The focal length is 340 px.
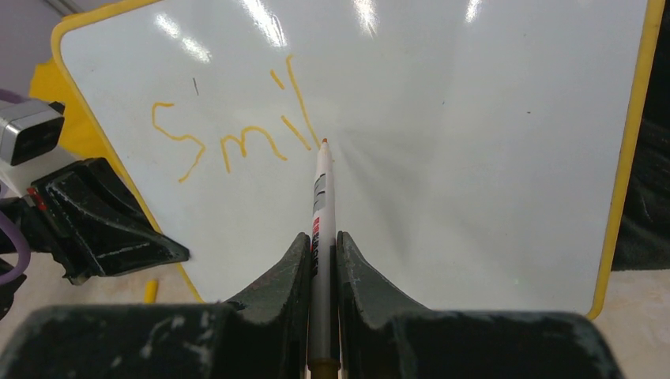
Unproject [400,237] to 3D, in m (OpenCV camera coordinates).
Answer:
(0.047, 0.033, 0.246)

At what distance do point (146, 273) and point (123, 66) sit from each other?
290mm

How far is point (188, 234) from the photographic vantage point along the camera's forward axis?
0.984ft

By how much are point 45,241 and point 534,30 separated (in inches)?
15.34

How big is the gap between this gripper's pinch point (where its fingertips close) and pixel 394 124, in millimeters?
91

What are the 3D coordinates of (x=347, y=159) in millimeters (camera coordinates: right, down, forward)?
(8, -21, 224)

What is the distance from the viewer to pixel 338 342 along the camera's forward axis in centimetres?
9.9

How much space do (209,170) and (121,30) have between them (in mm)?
105

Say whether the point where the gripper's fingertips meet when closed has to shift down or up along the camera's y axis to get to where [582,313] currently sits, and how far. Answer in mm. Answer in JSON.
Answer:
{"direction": "down", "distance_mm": 66}

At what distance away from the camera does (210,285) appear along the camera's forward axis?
1.087 ft

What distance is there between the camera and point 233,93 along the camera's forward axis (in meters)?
0.219

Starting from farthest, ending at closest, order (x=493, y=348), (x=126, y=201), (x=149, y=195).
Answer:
(x=126, y=201), (x=149, y=195), (x=493, y=348)

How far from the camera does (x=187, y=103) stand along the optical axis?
23.1cm

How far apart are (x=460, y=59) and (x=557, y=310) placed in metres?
0.194

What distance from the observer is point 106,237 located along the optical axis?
0.972ft

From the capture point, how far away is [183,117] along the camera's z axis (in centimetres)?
23.8

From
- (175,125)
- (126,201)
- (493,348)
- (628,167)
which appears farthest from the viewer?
(126,201)

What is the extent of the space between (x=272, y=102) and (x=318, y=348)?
161 mm

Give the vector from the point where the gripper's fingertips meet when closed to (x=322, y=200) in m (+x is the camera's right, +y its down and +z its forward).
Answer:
(-0.002, -0.016, 0.007)

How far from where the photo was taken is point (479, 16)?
16.6 cm

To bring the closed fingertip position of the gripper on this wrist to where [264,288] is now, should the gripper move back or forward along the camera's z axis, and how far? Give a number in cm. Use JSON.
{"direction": "back", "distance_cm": 6.4}

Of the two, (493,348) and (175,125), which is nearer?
(493,348)

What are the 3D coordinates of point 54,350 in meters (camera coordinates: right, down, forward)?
(-0.025, 0.014, 0.030)

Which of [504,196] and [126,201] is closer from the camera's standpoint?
[504,196]

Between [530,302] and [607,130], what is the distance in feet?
0.439

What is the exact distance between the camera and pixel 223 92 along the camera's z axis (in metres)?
0.221
